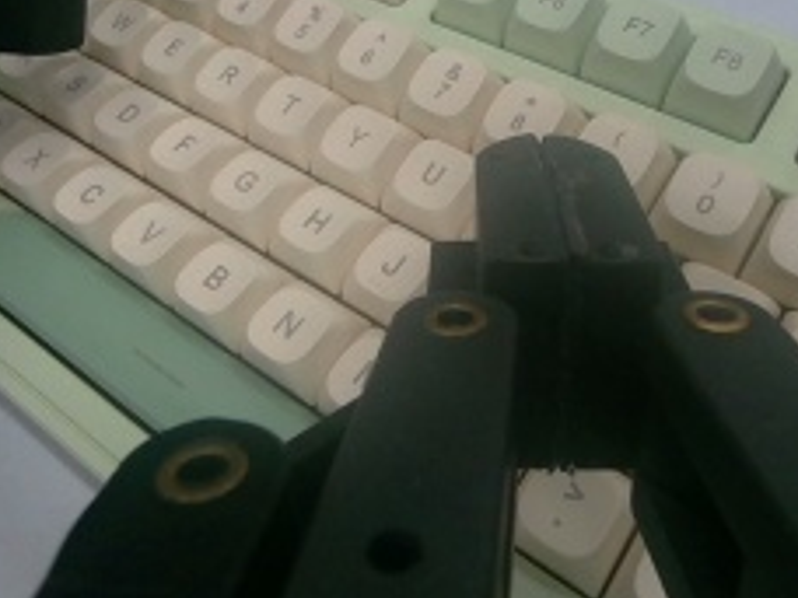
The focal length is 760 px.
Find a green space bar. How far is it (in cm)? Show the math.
Location: (155, 365)
Opposite edges: (100, 387), (158, 304)
Span in the image = √((158 - 100)² + (387 - 304)²) = 101 px
True span ≈ 1.7 cm
Depth = focal length · true span / span in the image = 760 · 1.7 / 101 = 12.8 cm
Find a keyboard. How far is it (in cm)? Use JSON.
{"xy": [148, 208], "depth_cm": 15.2}
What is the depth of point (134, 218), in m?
0.151
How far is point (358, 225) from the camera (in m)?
0.143
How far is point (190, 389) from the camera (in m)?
0.130
